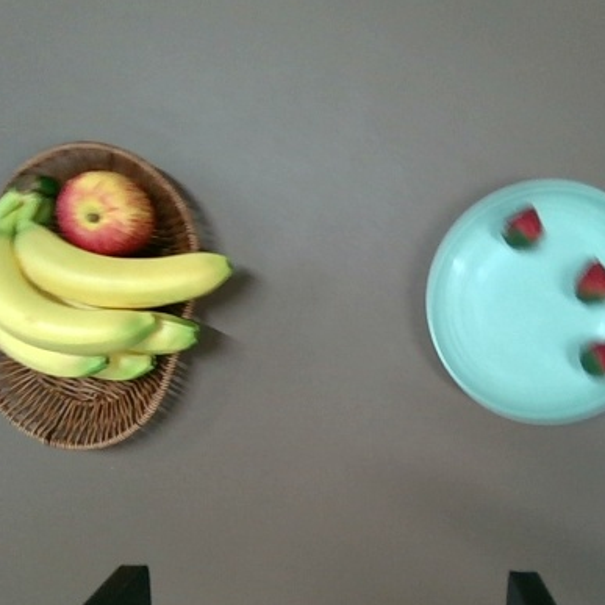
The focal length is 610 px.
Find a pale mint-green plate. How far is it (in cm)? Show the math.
Location: (510, 330)
Endpoints: (549, 180), (549, 422)
Apparent size = 422 - 180 = 242 px
Real size ≈ 20.4 cm
Depth = focal length × real size / apparent size = 610 × 20.4 / 242 = 51.4 cm
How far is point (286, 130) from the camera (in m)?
0.534
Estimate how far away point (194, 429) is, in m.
0.583
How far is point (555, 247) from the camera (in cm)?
52.0
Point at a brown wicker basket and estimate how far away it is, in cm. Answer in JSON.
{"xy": [82, 416], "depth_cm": 58.0}
